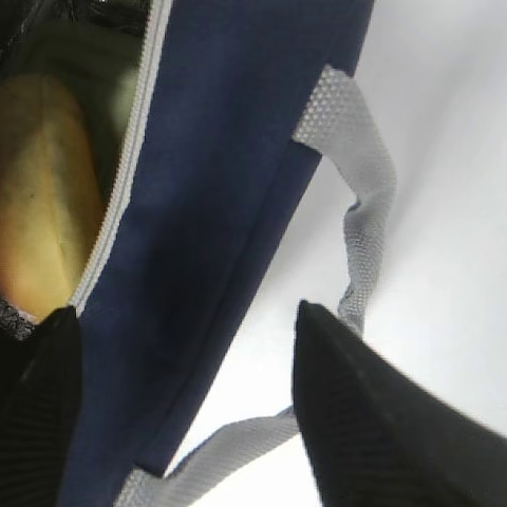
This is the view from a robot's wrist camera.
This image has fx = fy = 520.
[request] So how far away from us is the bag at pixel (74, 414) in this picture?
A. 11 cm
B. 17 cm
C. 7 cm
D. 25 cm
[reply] A
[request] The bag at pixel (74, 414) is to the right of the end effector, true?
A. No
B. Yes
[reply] A
